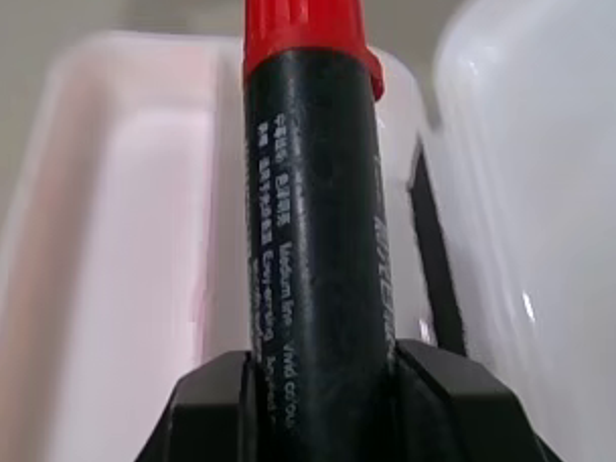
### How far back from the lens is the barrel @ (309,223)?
0.097 m.

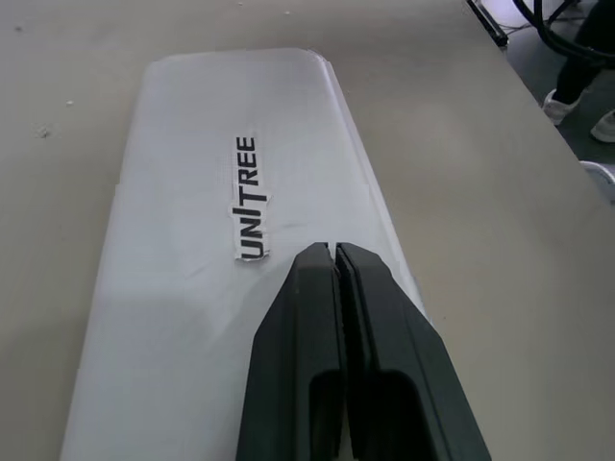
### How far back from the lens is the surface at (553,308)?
0.112 m.

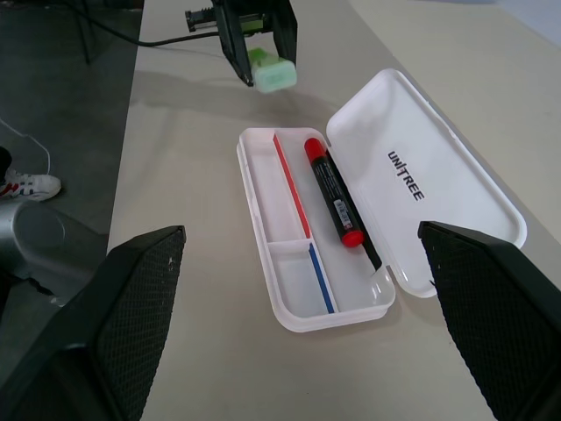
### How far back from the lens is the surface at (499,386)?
0.067 m.

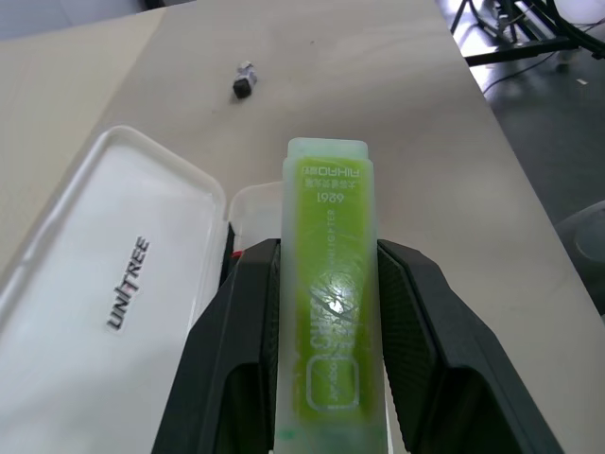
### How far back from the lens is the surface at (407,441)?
0.073 m.

